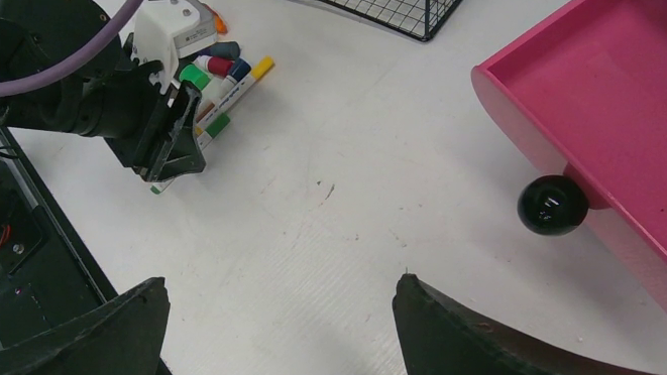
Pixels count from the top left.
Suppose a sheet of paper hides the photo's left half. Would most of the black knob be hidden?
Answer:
No
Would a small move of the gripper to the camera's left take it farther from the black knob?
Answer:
Yes
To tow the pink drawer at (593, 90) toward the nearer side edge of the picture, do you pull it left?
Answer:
No
